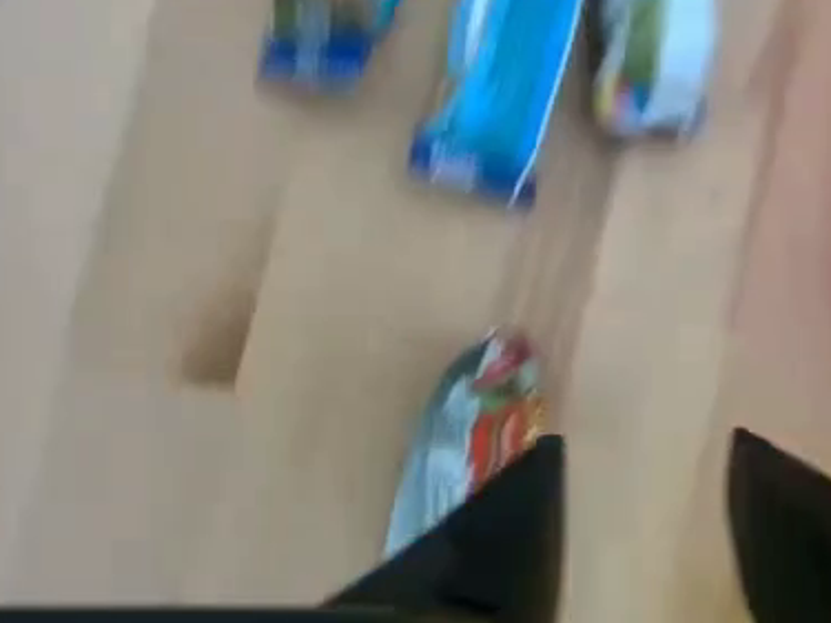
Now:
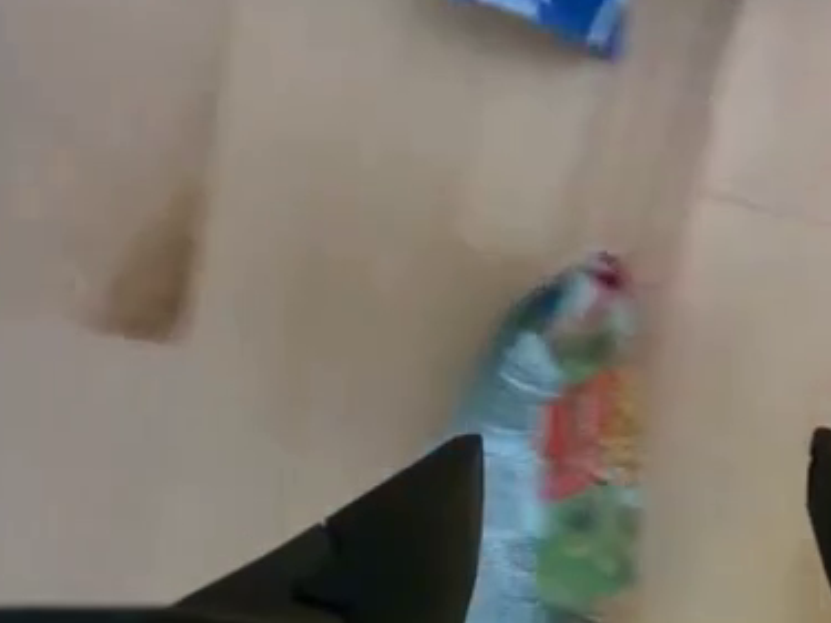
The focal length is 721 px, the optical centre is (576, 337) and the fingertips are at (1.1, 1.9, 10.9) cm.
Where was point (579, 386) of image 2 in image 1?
[496, 417]
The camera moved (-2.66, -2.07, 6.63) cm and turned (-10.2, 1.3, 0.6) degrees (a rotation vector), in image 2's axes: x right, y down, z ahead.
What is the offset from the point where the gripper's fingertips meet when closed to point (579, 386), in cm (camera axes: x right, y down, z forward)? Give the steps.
In image 1: (496, 417)
Lens distortion: small
With the camera's turn undone = (496, 417) rotated by (10.2, -1.3, -0.6) degrees = (480, 289)
Disparity in x = 480 - 579 = -99 px
Pixels from centre = 480 - 576 = -96 px
Depth = (focal length * move right - pixels from centre * move ahead) / disparity = (721 * (-2.66) - (-96) * 6.63) / (-99) = (-1917.86 - (-636.48)) / (-99) = -1281.38 / (-99) = 12.9 cm
Right of the camera = (x - centre x) * depth / focal length = (579 - 576) * 12.9 / 721 = 0.1 cm
Down from the camera = (y - centre y) * depth / focal length = (386 - 337) * 12.9 / 721 = 0.9 cm
Offset = (right, down, depth) - fingertips = (0.1, 0.9, 12.9) - (1.1, 1.9, 10.9) = (-1.0, -1.0, 2.0) cm
Between the fingers? no
